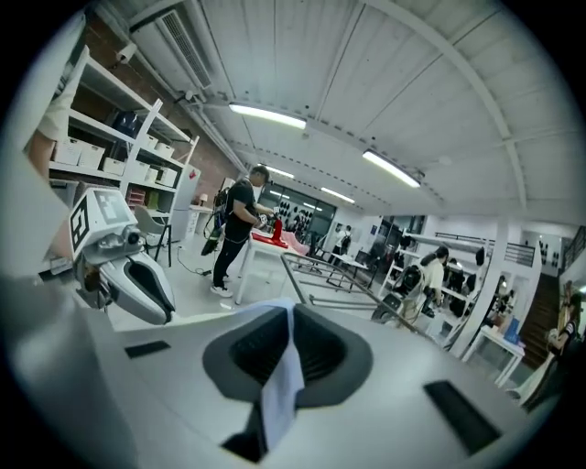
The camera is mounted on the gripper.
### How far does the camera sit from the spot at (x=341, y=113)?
around 155 cm

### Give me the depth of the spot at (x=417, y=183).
around 184 cm

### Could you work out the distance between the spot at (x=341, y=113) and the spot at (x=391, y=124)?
around 72 cm

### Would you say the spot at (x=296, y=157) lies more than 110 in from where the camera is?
yes

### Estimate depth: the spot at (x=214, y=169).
around 362 cm

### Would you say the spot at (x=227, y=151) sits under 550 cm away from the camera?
yes

